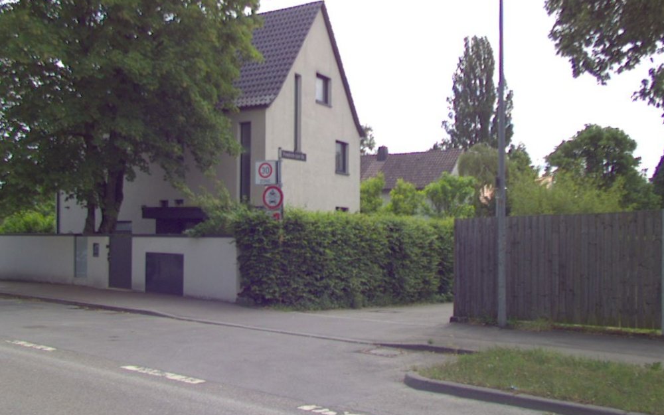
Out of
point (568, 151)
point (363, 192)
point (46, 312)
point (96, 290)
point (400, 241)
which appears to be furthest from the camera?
point (568, 151)

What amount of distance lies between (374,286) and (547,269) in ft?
28.9

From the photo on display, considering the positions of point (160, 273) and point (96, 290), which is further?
point (96, 290)

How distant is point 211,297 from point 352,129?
1537 cm

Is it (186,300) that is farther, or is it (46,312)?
(186,300)

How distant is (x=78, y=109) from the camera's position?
17408mm

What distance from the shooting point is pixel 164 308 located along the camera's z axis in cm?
1517

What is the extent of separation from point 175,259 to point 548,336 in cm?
1027

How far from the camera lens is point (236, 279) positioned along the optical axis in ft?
52.3

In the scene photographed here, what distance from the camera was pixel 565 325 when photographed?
1118cm

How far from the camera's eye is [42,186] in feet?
66.7

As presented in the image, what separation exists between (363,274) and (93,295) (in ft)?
25.3

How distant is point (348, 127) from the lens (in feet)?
97.9

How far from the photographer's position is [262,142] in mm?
24029

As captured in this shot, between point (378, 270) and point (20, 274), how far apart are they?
41.9 ft

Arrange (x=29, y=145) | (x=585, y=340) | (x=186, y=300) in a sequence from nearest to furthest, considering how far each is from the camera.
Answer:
(x=585, y=340), (x=186, y=300), (x=29, y=145)

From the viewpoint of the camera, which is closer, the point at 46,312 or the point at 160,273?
the point at 46,312

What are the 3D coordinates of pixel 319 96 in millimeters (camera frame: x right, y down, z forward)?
(-564, -4643, 28640)

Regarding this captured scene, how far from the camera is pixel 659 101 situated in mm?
9760

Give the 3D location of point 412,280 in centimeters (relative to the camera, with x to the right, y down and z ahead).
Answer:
(266, 238, 2225)

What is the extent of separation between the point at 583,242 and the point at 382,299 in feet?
32.4

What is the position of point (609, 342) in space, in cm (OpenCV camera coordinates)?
(412, 195, 1005)

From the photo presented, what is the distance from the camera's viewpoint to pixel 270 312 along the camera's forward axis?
15.6 metres
